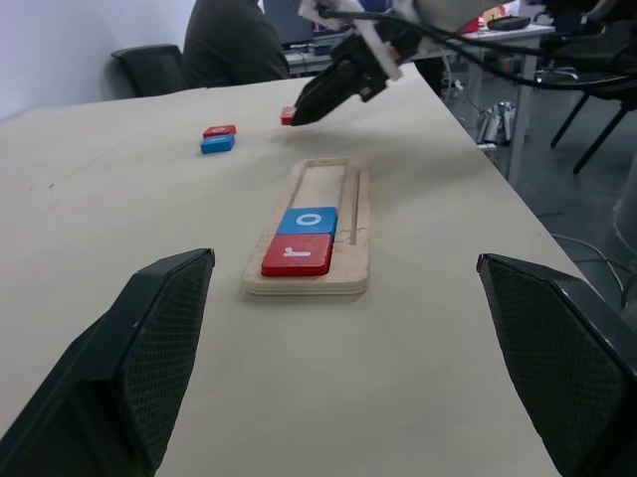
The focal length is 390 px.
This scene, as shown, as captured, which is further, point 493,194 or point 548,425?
point 493,194

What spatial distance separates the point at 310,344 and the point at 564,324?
0.111 metres

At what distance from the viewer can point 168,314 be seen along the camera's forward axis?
0.235ft

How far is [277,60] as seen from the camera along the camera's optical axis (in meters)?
0.907

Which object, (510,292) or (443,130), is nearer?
(510,292)

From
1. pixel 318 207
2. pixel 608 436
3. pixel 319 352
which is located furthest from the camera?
pixel 318 207

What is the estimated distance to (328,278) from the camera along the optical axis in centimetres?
19.2

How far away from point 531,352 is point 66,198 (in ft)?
1.315

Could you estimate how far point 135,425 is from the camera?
0.202ft

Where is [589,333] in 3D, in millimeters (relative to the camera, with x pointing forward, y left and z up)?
(63, -44, -15)

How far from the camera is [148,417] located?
0.065 metres

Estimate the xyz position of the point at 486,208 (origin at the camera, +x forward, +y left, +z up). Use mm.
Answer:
(249, -107, 21)

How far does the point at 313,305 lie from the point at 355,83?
235 mm

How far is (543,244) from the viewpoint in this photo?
209 mm

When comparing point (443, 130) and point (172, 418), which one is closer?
point (172, 418)

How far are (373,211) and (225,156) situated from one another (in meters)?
0.207

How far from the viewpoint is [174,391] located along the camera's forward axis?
0.075 meters

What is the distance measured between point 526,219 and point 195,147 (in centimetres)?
35.0

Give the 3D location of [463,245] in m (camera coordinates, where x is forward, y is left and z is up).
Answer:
(0.217, -0.080, -0.003)

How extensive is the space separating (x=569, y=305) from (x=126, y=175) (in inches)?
16.13

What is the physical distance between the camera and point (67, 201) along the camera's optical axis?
1.161ft

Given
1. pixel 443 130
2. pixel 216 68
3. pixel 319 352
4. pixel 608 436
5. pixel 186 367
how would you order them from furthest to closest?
pixel 216 68
pixel 443 130
pixel 319 352
pixel 186 367
pixel 608 436

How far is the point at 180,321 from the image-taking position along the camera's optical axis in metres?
0.078
